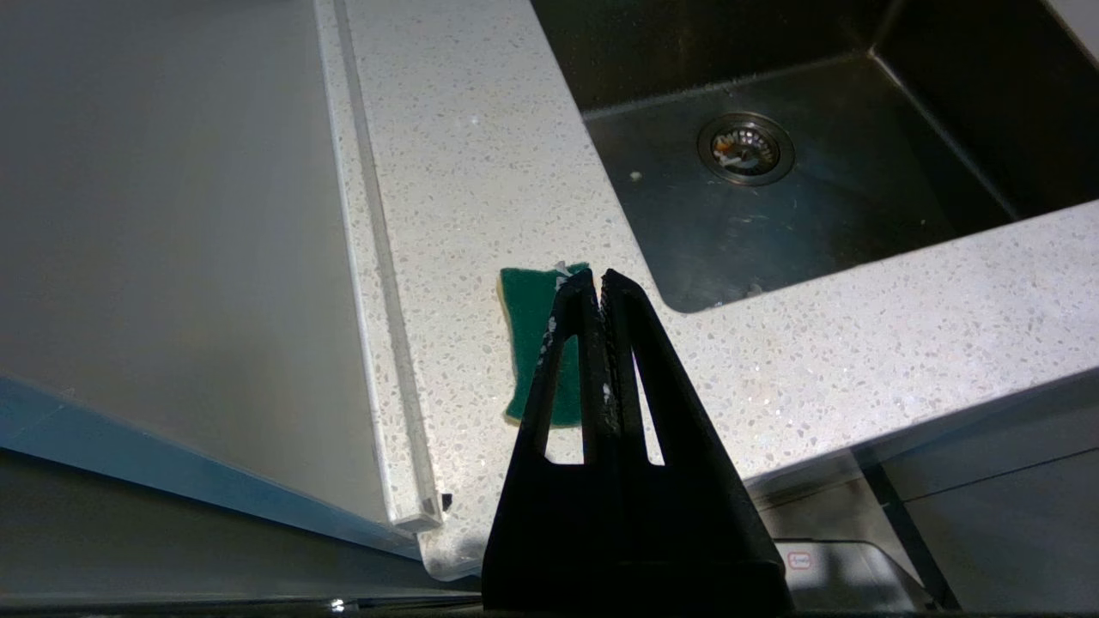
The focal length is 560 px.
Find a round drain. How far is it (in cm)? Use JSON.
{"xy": [745, 147], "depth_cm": 68.4}
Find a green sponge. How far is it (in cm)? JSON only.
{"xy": [528, 286], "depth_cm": 33.7}
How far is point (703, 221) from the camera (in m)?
0.638
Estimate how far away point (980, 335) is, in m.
0.326
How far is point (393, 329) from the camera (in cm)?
31.8
